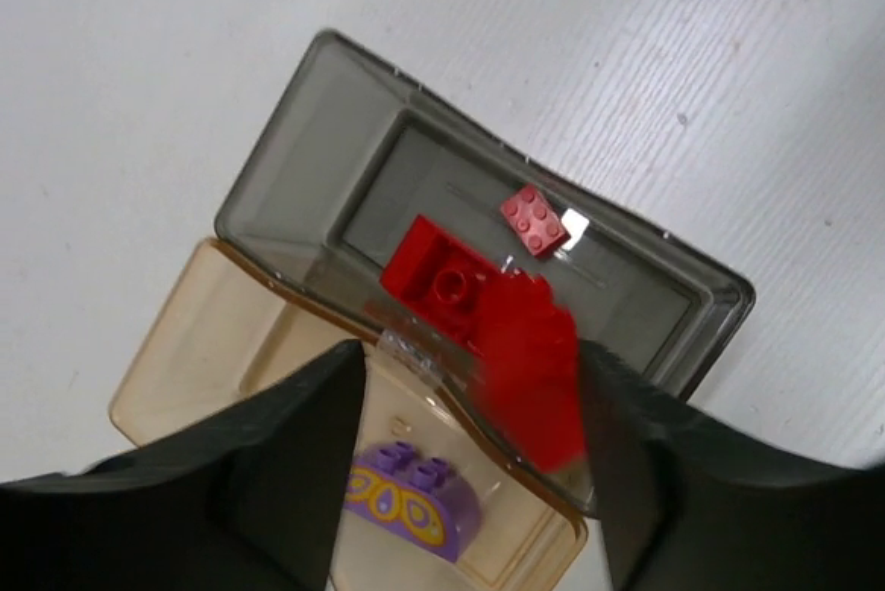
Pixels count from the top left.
- Are the gripper fingertips closer than 0.2 meters to the purple lego seen at (x=413, y=496)?
a) Yes
b) No
- a) Yes
